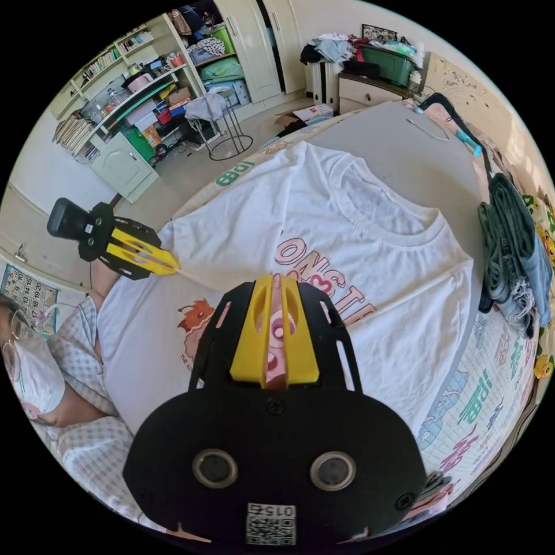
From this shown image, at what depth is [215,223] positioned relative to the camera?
21.1cm

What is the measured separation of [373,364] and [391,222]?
17.6cm

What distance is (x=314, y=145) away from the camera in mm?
244

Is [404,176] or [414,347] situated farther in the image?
[404,176]

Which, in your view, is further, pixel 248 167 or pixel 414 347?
pixel 248 167

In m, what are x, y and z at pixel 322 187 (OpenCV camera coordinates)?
(0.068, -0.133, 0.205)

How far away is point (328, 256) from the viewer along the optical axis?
17.9 cm

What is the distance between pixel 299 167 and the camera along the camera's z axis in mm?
218

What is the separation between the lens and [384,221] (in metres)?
0.18

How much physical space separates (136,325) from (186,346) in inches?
4.46

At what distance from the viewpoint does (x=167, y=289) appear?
0.657ft

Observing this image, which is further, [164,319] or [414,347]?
[164,319]

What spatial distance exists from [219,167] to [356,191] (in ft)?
3.58

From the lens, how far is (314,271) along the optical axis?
0.579 feet

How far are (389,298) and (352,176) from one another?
0.18 metres

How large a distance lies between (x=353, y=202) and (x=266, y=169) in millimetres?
137

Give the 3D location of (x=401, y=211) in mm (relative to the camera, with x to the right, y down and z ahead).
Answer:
(177, -96, 176)

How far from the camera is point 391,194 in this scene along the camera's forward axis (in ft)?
0.61

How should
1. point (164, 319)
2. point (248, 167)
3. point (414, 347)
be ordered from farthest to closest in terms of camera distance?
point (248, 167) > point (164, 319) > point (414, 347)

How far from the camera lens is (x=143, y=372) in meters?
0.17

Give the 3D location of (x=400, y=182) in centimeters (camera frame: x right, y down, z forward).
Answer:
(20.8, -16.1, 19.2)

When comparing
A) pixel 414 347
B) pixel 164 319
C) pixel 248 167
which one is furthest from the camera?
pixel 248 167

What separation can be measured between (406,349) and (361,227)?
0.508ft
